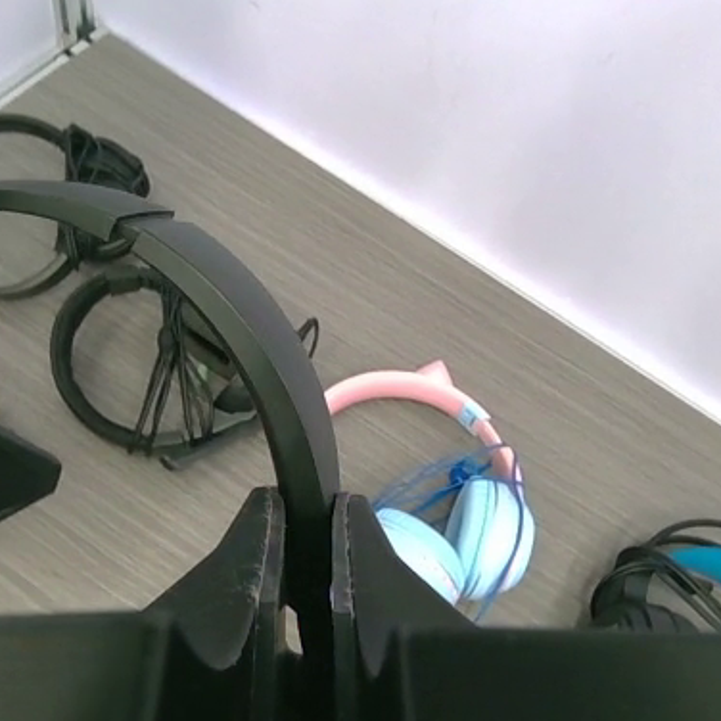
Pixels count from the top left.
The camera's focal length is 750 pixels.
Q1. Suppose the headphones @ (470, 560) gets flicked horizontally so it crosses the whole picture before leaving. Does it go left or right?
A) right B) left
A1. B) left

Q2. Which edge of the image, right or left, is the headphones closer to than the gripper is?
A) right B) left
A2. A) right

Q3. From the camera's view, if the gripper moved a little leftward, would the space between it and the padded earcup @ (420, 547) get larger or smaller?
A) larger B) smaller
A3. A) larger

